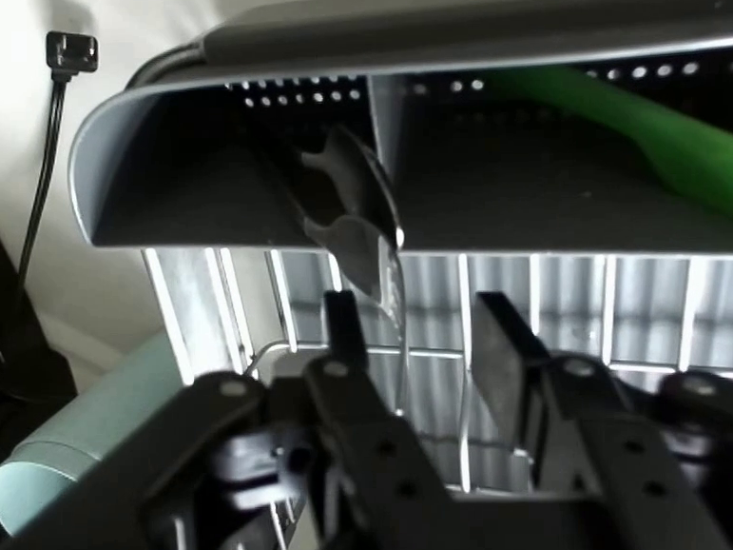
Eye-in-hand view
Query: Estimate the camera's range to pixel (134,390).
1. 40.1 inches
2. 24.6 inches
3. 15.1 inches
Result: 3. 15.1 inches
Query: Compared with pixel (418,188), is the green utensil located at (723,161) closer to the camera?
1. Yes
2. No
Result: 1. Yes
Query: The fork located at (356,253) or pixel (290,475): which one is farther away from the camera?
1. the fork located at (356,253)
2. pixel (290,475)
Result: 1. the fork located at (356,253)
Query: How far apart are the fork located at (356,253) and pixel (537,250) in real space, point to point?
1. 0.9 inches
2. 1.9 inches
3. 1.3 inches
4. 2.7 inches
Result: 2. 1.9 inches
